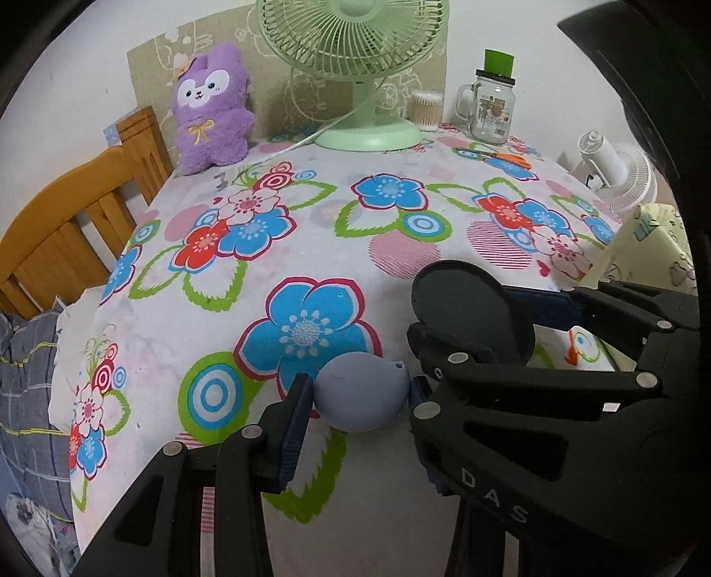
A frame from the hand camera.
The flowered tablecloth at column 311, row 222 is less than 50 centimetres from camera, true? Yes.
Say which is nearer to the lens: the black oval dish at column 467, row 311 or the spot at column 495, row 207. The black oval dish at column 467, row 311.
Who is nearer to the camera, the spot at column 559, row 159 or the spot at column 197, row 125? The spot at column 197, row 125.
